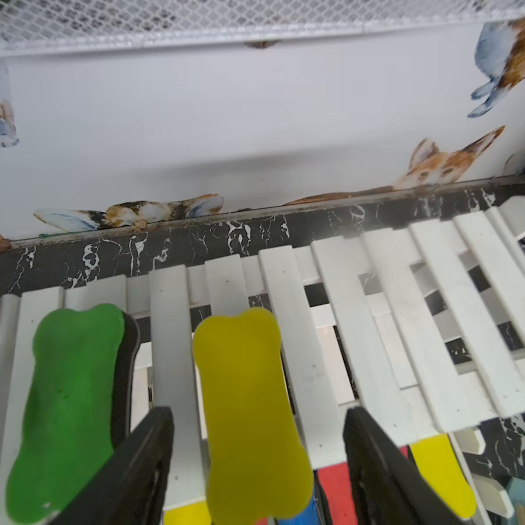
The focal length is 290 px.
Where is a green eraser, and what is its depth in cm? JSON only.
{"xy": [67, 409], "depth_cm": 11.1}
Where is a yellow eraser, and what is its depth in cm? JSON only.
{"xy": [250, 387], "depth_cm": 11.0}
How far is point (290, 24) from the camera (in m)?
0.17
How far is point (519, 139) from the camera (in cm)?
49.5
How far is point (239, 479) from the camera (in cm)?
9.8
